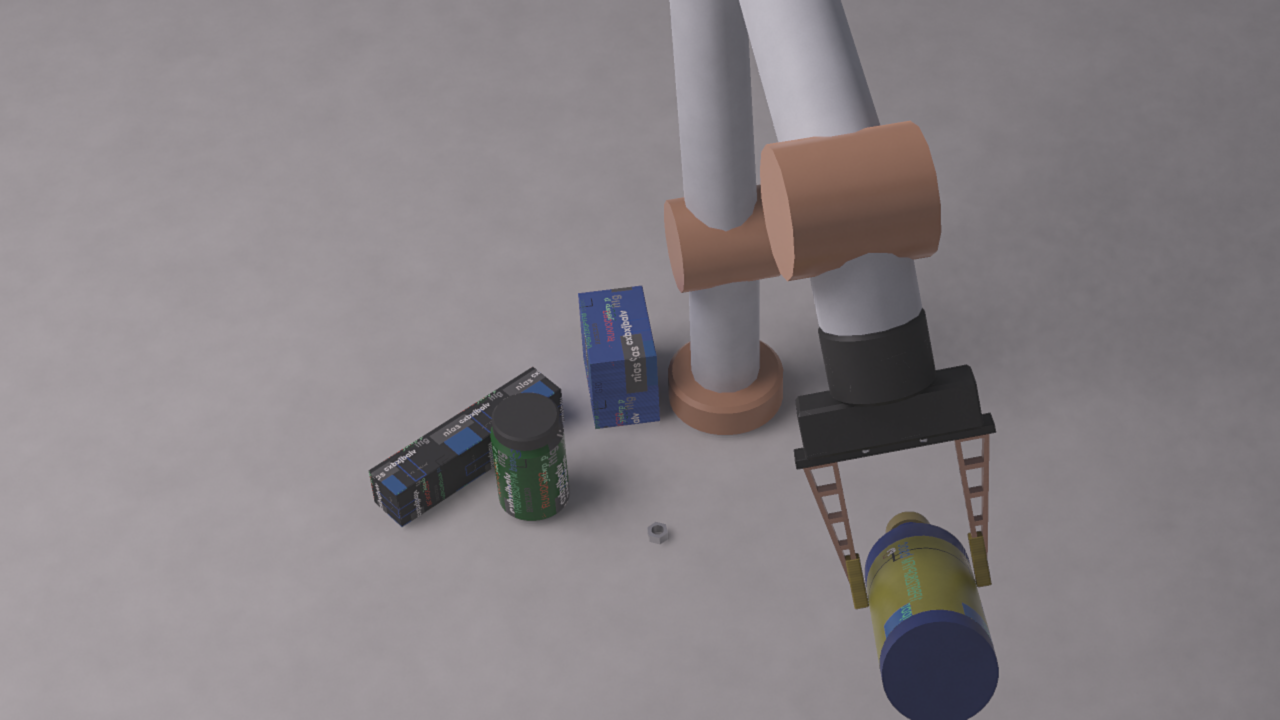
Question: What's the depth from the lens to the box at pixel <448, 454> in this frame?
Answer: About 1.80 m.

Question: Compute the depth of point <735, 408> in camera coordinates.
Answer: I'd say 1.84 m.

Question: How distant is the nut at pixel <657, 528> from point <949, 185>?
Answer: About 0.53 m.

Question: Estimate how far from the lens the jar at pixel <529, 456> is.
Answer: About 1.74 m from the camera.

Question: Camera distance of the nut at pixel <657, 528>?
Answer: The camera is 1.78 m from the nut at pixel <657, 528>.

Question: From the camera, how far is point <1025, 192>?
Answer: Approximately 2.08 m.

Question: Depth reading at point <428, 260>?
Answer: About 2.04 m.

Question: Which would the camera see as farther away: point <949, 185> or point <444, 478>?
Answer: That would be point <949, 185>.

